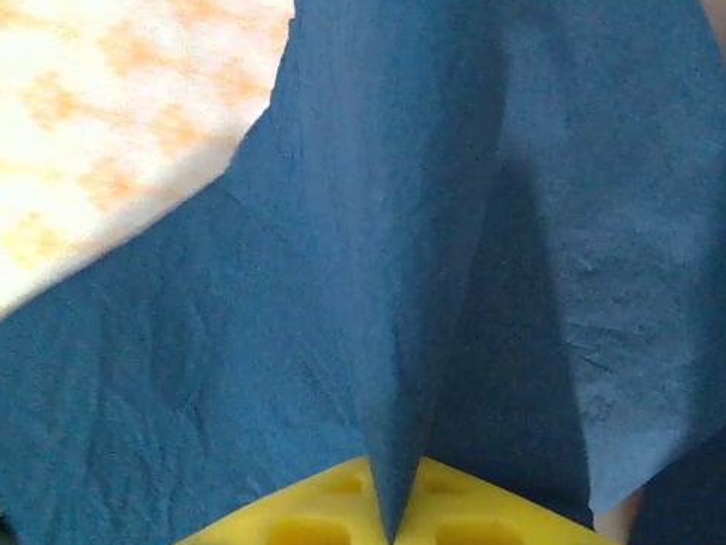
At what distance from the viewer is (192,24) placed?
2.180ft

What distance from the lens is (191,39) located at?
0.666m

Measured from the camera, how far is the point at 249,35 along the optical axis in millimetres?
706

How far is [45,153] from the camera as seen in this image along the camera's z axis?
23.65 inches

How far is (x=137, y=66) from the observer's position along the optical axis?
2.092ft

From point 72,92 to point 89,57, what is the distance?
0.130 feet

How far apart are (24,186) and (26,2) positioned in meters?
0.175

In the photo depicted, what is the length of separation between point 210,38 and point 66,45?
0.152 meters

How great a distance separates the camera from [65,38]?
0.594 metres

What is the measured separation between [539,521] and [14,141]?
646mm

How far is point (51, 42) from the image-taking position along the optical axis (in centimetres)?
58.8

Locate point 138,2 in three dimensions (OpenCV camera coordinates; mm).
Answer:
(-237, -286, 627)

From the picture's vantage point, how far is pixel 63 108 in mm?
603

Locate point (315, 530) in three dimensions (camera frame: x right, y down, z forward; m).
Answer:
(-0.006, 0.031, 0.072)

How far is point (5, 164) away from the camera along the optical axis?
58.2 centimetres

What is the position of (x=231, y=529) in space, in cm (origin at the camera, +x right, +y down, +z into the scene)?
(-1.5, 3.0, 6.9)
